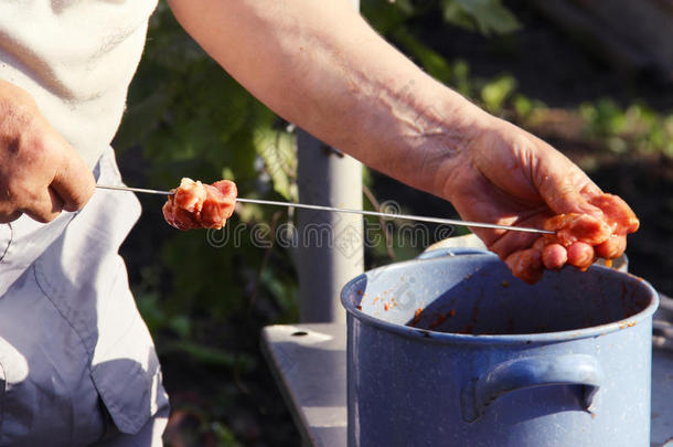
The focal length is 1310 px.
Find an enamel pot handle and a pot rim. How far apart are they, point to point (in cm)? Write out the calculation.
Enamel pot handle: pixel (531, 380), depth ≈ 110.2 cm
Pot rim: pixel (503, 337), depth ≈ 111.2 cm
Offset in the image plane ≈ 4.2 cm
Depth offset = 111.2 - 110.2 = 1.0 cm
Total distance = sqrt(offset in the image plane^2 + depth offset^2) = sqrt(4.2^2 + 1.0^2) = 4.3 cm
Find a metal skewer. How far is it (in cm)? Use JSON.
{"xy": [351, 211], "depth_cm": 120.7}
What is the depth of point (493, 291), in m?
1.383
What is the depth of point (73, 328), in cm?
142.8
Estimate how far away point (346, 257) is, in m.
1.732
